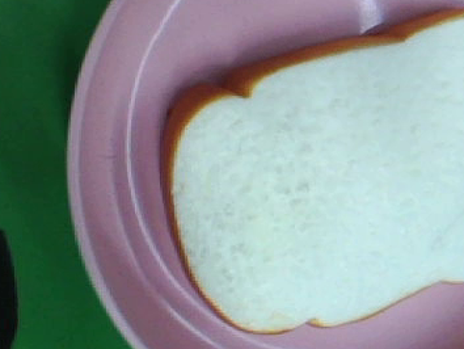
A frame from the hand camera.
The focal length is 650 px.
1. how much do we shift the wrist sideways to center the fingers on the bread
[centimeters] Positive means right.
2.4
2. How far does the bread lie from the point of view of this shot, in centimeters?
22.6
